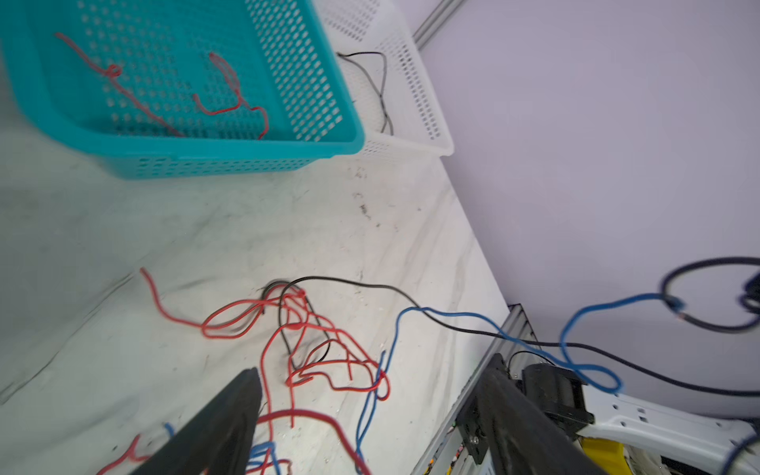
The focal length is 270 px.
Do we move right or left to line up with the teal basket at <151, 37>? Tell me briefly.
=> Going by the photo, left.
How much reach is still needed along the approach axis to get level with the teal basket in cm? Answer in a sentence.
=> It's 30.4cm.
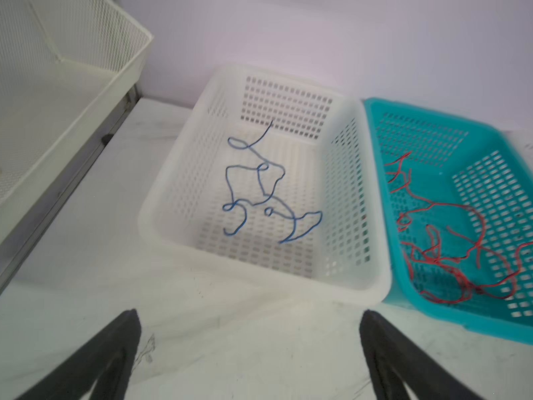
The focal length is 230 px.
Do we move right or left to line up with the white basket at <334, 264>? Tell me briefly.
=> Going by the photo, right.
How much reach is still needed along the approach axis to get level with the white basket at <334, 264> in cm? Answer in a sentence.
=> It's 16.8cm.
